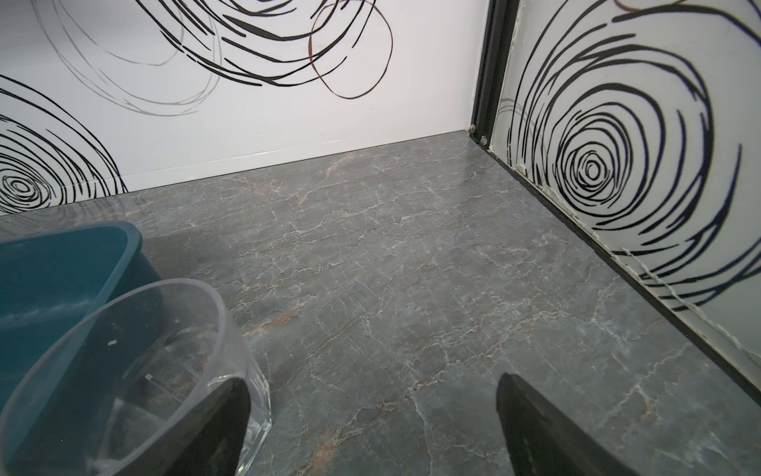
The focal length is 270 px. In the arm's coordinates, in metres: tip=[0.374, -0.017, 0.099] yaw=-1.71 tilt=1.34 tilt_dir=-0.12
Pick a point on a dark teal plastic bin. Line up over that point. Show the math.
Dark teal plastic bin: at (67, 270)
Going straight down, the gripper lands at: (383, 458)
Offset right in the image ≈ -0.269 m
Offset up in the image ≈ 0.124 m
Image right, in the arm's axes = (cos(yaw), sin(yaw)) = (cos(-1.71), sin(-1.71)) = (-0.139, -0.990)
Image up, in the arm's axes = (-sin(yaw), cos(yaw)) = (0.990, -0.139)
Move = offset right × image right + offset up × image up = -0.269 × (-0.139, -0.990) + 0.124 × (0.990, -0.139) = (0.160, 0.249) m
Target = tip + move = (0.374, -0.017) + (0.160, 0.249) = (0.534, 0.232) m
Distance to move = √(0.160² + 0.249²) = 0.296 m
Lined up before the move (within 0.02 m)? 0.296 ≥ 0.02, so no
